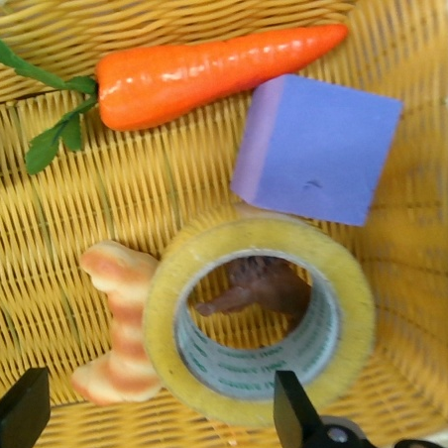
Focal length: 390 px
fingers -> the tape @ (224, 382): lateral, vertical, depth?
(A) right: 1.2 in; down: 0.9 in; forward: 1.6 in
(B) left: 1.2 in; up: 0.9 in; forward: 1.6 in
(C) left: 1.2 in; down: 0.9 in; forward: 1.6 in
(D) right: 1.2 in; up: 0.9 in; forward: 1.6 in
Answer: (A) right: 1.2 in; down: 0.9 in; forward: 1.6 in
